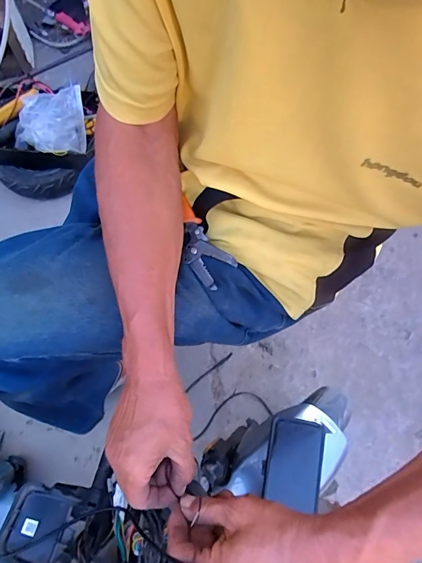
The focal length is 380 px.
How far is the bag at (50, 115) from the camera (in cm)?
98.3
